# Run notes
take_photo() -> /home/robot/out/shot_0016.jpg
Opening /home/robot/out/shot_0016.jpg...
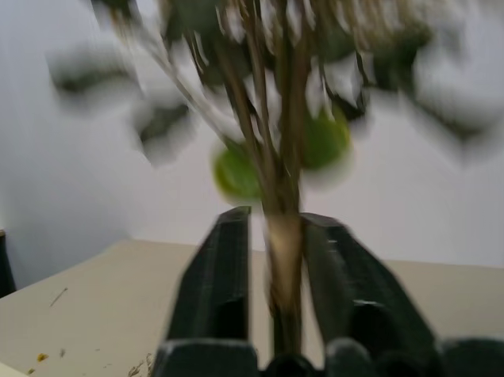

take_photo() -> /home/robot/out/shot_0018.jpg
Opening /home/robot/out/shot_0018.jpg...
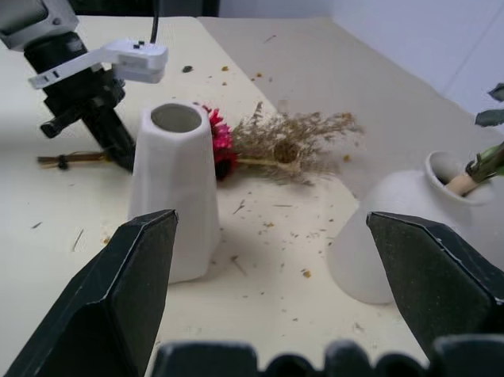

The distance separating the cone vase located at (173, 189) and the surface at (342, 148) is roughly 32 cm.
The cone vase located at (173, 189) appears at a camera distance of 19 cm.
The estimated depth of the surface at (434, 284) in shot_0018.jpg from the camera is 7 cm.
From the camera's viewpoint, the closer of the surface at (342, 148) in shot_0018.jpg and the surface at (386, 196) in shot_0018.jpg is the surface at (386, 196) in shot_0018.jpg.
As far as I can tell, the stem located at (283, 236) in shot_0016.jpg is 10 cm from the camera.
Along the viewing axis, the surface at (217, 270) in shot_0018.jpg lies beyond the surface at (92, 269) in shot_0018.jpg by 22 cm.
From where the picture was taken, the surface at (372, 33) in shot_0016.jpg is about 9 cm away.
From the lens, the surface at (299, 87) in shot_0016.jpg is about 9 cm away.
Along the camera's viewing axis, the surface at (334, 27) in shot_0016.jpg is 9 cm out.
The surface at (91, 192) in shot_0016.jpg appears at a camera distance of 83 cm.
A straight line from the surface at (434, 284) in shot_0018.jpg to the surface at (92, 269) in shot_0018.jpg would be 8 cm long.
